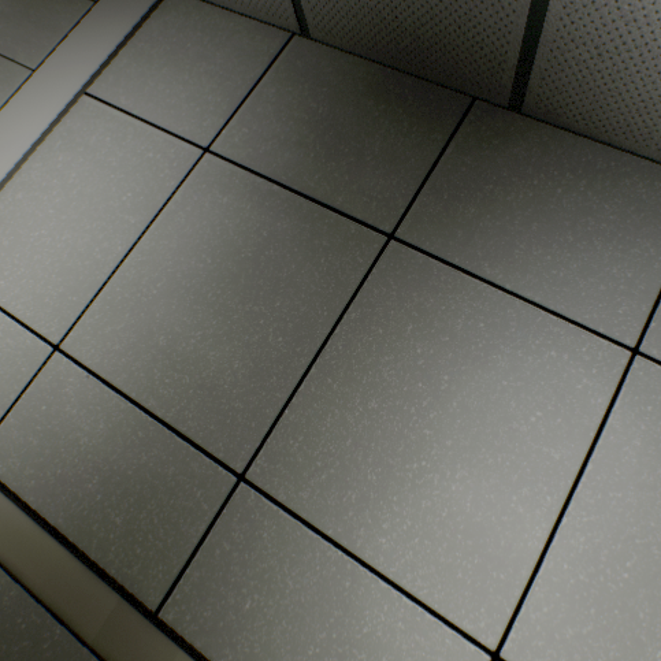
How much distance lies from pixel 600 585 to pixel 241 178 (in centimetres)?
189

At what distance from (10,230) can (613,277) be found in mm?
2440

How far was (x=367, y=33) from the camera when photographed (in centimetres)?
174

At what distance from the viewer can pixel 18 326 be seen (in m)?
1.88

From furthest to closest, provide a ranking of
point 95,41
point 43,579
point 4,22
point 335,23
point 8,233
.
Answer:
point 4,22, point 95,41, point 8,233, point 335,23, point 43,579

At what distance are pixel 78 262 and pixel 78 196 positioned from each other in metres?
0.32

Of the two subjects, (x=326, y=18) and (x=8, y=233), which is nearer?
(x=326, y=18)

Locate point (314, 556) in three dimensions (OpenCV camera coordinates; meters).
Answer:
(-0.04, 0.70, 1.39)

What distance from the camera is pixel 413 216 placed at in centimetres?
164

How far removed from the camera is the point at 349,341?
1.55 m

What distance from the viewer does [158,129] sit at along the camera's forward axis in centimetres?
203

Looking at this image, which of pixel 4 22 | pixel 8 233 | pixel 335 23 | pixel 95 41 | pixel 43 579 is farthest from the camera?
pixel 4 22

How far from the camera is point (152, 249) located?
185cm

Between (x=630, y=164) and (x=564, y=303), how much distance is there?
606 mm

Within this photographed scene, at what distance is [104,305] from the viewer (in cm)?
182

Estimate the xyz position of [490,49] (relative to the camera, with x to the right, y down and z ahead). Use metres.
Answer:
(0.57, -0.99, 1.47)

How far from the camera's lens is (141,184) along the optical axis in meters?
1.96

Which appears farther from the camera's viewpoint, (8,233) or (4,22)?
(4,22)

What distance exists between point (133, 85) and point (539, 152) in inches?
73.4

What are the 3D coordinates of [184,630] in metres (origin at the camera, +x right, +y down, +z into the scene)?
(-0.44, 0.92, 1.42)

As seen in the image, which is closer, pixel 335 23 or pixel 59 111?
pixel 335 23

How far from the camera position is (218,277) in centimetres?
175

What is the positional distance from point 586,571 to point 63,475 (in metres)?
1.74
